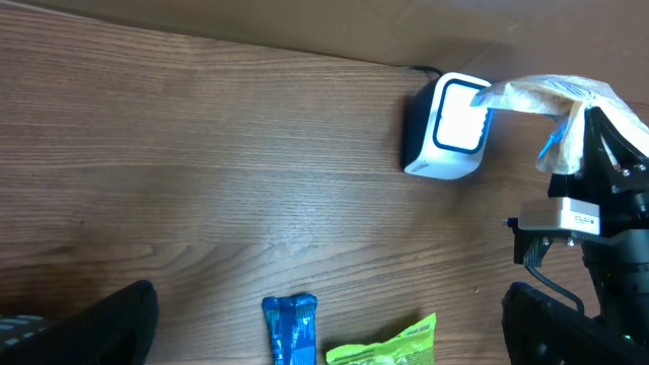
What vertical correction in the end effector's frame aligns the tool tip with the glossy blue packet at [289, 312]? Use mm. down by 219
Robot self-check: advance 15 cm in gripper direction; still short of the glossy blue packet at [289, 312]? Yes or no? yes
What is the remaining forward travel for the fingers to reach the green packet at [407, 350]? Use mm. 192
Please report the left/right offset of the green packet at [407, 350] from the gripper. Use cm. right by 9.5
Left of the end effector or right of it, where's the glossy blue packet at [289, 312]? left
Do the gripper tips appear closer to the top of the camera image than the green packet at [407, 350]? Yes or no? yes
